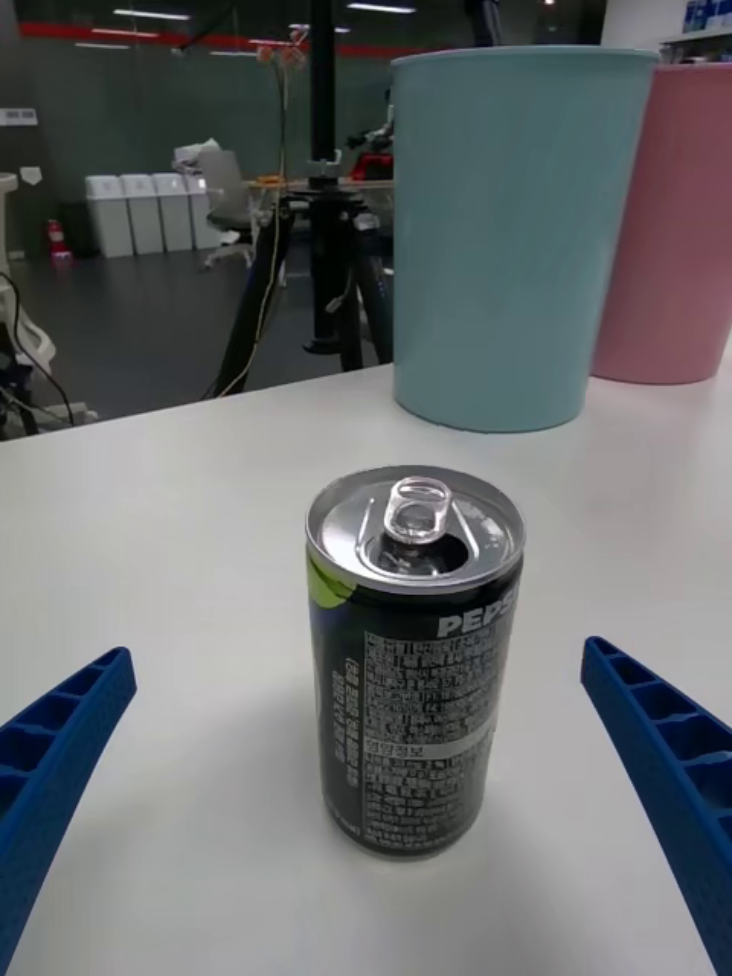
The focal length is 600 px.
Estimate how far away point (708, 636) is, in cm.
24.1
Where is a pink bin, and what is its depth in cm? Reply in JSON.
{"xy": [670, 299], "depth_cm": 46.8}
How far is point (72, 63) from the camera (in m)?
5.314
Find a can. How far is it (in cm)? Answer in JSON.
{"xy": [412, 604], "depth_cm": 12.6}
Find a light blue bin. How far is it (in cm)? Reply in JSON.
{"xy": [510, 199], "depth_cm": 34.2}
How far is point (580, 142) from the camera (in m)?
0.328
